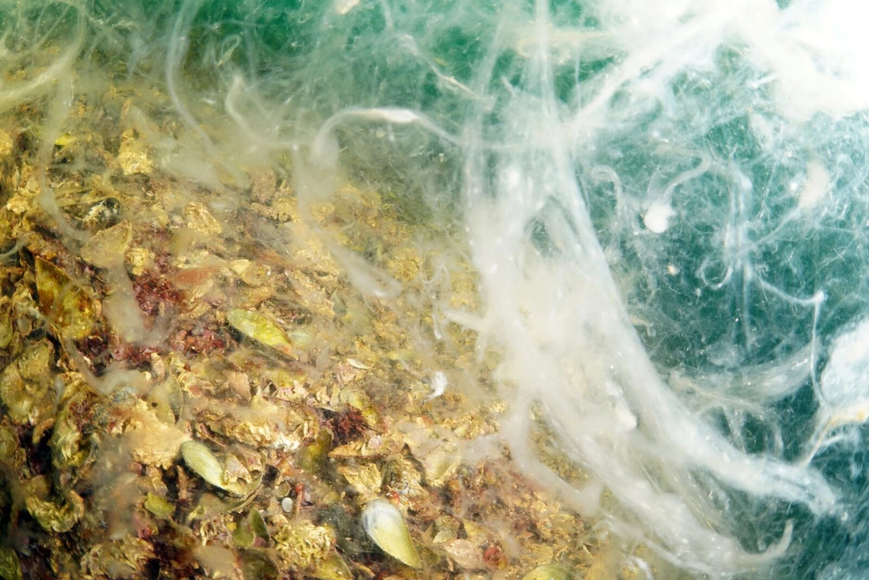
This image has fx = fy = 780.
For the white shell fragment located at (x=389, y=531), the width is 2.2 cm.
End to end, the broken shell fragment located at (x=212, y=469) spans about 5.0 cm.
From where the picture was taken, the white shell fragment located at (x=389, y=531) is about 48.7 cm away.
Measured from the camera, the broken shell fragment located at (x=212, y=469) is 47.5 cm away.
